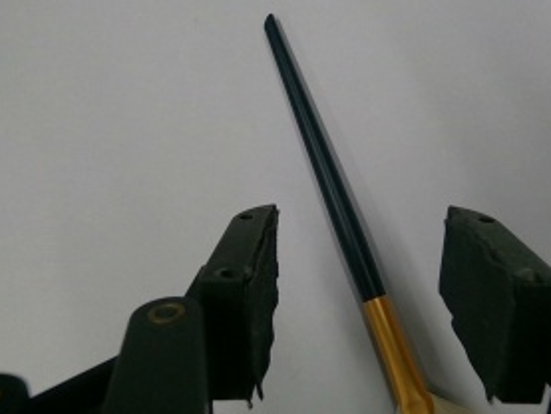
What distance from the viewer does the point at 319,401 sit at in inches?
5.01

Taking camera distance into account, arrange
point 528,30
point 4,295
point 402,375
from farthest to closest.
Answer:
point 4,295
point 528,30
point 402,375

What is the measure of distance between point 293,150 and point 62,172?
0.090m

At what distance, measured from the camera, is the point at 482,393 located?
11.6cm

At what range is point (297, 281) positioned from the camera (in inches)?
5.42

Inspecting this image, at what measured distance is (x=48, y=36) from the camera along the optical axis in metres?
0.192

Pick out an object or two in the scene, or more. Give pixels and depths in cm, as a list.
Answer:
- brush (335, 194): 13.9 cm

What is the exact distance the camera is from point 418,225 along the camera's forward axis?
0.132 metres

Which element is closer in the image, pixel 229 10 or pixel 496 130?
pixel 496 130

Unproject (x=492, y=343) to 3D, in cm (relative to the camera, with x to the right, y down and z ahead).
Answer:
(3.8, 2.4, 7.1)

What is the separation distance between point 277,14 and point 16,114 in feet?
0.370

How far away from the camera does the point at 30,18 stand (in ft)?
0.646

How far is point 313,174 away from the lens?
145 millimetres

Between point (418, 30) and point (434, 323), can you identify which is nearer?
point (434, 323)

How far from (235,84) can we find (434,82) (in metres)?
0.071

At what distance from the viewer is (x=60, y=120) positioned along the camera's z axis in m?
0.179

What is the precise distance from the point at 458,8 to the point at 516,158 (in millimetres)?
58

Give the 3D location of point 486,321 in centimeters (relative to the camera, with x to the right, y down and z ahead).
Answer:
(3.8, 2.1, 7.4)
